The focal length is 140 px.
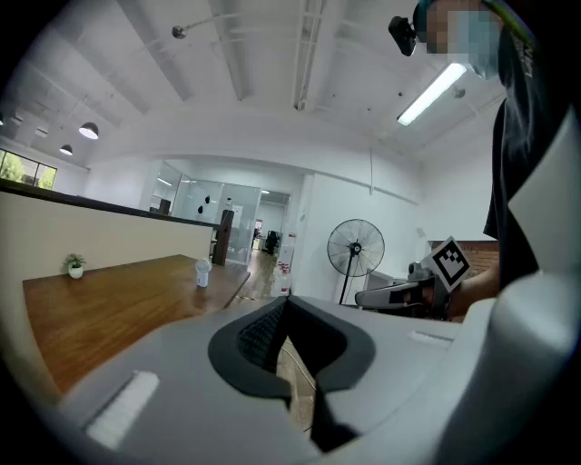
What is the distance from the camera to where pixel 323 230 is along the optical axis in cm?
207.0

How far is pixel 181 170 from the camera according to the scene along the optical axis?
130.09 inches

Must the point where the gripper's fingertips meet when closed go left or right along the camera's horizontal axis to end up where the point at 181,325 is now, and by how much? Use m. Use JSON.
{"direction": "left", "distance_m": 0.065}

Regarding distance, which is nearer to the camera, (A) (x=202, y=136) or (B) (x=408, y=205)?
(A) (x=202, y=136)

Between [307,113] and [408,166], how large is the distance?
238.7cm

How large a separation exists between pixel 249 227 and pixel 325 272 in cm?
270.8

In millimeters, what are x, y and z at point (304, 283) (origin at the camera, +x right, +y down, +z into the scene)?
(267, 832, 2024)

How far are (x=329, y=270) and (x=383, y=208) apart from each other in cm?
148.7

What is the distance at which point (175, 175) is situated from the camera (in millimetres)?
3233

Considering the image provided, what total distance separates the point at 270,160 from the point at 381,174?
2.041m

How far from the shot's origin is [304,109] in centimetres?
203.2

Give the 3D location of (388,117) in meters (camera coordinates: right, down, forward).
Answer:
(1.776, -1.985, 1.677)

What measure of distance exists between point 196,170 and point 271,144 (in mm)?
3056

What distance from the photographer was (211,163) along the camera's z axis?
355.2 centimetres

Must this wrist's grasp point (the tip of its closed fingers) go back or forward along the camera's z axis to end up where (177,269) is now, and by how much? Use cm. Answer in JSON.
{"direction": "forward", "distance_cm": 52.7}

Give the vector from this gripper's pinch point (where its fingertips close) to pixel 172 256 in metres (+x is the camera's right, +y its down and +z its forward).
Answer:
(-0.823, 0.136, 0.694)

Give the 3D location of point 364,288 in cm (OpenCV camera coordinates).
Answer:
(129.3, 97.8, 201.8)

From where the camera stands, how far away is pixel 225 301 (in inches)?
18.55

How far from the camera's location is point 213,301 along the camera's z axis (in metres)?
0.449

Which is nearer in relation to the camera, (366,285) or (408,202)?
(366,285)

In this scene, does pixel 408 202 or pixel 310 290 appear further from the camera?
pixel 408 202

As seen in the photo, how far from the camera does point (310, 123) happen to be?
82.69 inches

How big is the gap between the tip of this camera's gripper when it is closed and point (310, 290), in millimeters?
2138

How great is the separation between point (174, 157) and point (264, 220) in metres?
2.954

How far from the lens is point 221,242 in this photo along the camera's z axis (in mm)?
1917
